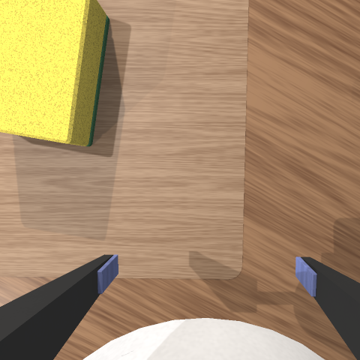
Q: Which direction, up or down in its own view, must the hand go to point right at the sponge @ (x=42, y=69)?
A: up
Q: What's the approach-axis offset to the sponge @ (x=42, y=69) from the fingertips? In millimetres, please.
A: ~39 mm
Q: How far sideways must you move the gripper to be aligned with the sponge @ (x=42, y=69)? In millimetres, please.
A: left by 119 mm
